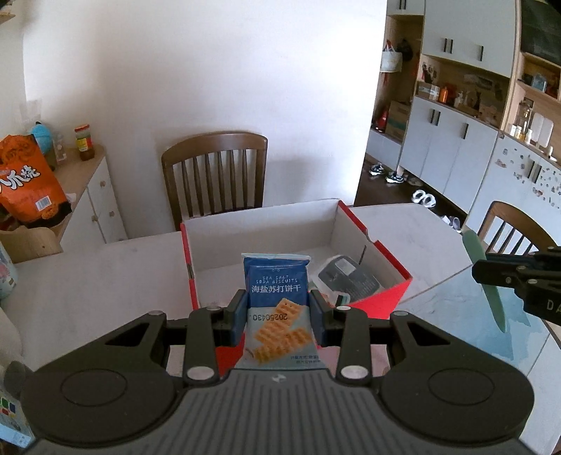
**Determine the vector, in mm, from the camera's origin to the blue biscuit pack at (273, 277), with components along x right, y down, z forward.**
(-2, 25, 151)

